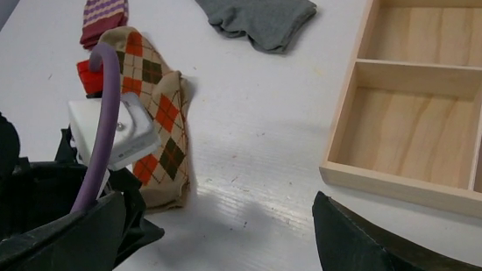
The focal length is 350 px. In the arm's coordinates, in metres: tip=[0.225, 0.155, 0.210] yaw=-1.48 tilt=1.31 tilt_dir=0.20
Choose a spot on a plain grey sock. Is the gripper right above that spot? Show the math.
Plain grey sock: pixel (241, 5)
Spot straight below the gripper: (306, 259)
Offset right in the image ≈ -0.057 m
Offset up in the image ≈ 0.333 m
Image right, in the arm's axes = (cos(yaw), sin(yaw)) = (cos(-1.48), sin(-1.48)) = (0.091, -0.996)
Image up, in the arm's axes = (-sin(yaw), cos(yaw)) = (0.996, 0.091)
Move = offset right × image right + offset up × image up = -0.057 × (0.091, -0.996) + 0.333 × (0.996, 0.091) = (0.326, 0.087) m
Goal = tip + move = (0.225, 0.155) + (0.326, 0.087) = (0.551, 0.242) m
Length of the move = √(0.326² + 0.087²) = 0.337 m
Lined up (within 0.02 m)? 0.337 ≥ 0.02, so no
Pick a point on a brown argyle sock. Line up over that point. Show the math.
Brown argyle sock: pixel (147, 77)
Spot straight below the gripper: (306, 259)
Offset right in the image ≈ -0.194 m
Offset up in the image ≈ 0.249 m
Image right, in the arm's axes = (cos(yaw), sin(yaw)) = (cos(-1.48), sin(-1.48)) = (0.091, -0.996)
Image up, in the arm's axes = (-sin(yaw), cos(yaw)) = (0.996, 0.091)
Move = offset right × image right + offset up × image up = -0.194 × (0.091, -0.996) + 0.249 × (0.996, 0.091) = (0.230, 0.216) m
Goal = tip + move = (0.225, 0.155) + (0.230, 0.216) = (0.455, 0.371) m
Length of the move = √(0.230² + 0.216²) = 0.316 m
Lined up already (within 0.02 m)? 0.316 ≥ 0.02, so no
